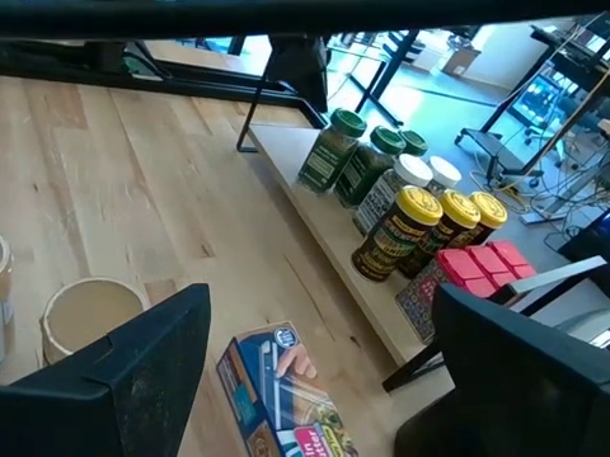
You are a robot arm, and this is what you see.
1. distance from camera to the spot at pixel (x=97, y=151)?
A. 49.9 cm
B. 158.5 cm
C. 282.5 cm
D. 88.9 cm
A
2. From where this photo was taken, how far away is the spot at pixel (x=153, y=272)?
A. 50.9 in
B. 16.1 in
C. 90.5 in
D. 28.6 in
B
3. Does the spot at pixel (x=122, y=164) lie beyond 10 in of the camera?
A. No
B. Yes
B
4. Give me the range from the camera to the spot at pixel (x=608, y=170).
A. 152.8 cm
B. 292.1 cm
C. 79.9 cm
B
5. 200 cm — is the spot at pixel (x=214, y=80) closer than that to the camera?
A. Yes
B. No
A
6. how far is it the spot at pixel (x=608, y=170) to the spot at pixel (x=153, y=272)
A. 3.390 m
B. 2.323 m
A
